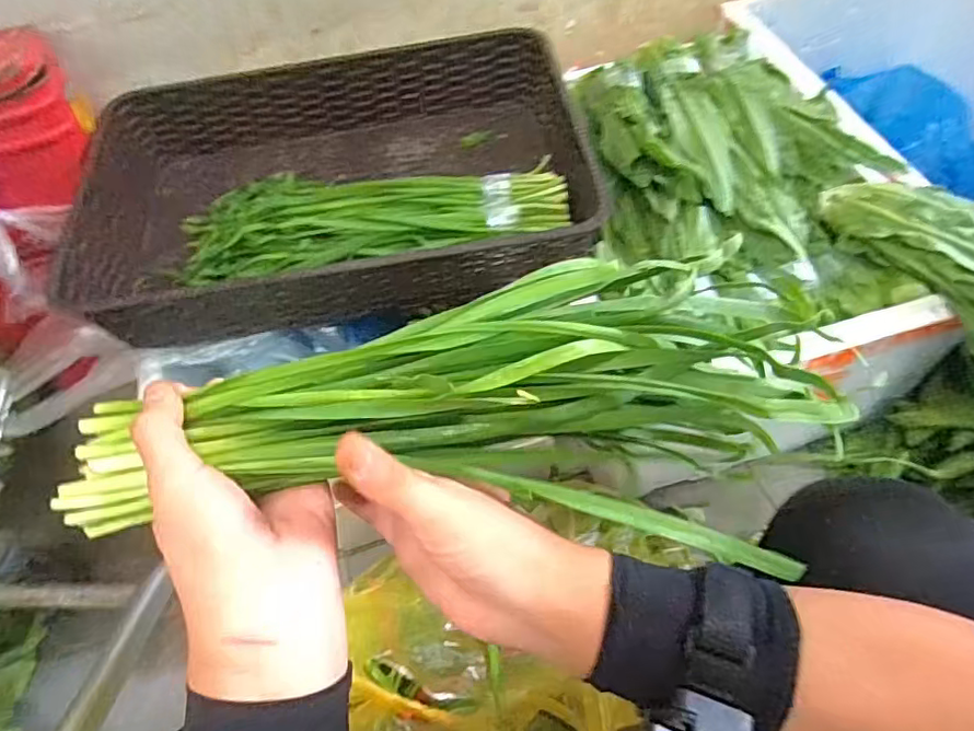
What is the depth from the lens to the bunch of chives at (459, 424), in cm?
30.6
